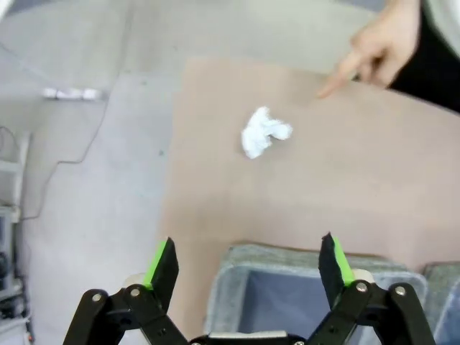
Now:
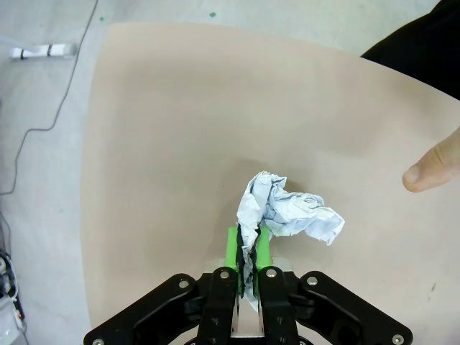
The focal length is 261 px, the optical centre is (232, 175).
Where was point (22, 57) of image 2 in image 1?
[56, 97]
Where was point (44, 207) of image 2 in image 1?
[68, 231]
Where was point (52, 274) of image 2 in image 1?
[69, 296]
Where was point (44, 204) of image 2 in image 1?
[68, 229]
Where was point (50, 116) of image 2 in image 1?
[81, 150]
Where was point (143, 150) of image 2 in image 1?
[206, 109]
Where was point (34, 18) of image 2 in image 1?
[65, 64]
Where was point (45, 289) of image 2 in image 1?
[60, 311]
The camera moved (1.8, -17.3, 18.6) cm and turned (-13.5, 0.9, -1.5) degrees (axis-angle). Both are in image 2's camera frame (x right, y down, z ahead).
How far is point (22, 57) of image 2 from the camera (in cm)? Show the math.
In image 1: (56, 97)
Lens distortion: too large to triangulate
Estimated depth ≈ 97.1 cm
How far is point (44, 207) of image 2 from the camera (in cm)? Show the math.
In image 1: (68, 231)
Lens distortion: too large to triangulate
Estimated depth ≈ 110.8 cm
